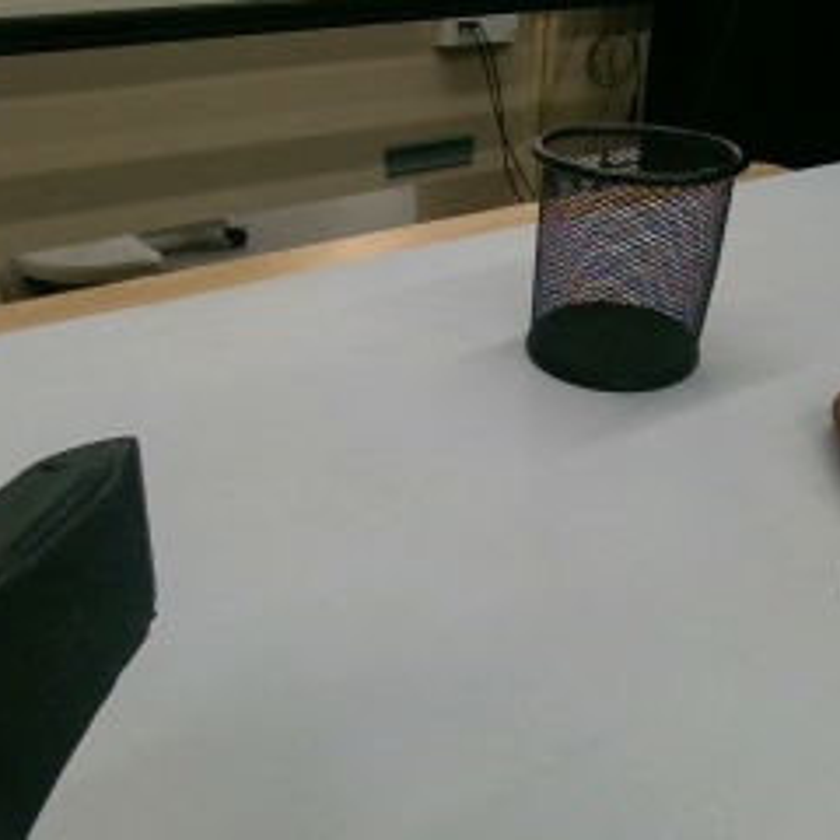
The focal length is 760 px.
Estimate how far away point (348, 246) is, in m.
0.56
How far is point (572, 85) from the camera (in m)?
1.67
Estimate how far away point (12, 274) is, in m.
1.90
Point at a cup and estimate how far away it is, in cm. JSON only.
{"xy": [628, 253], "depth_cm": 30.7}
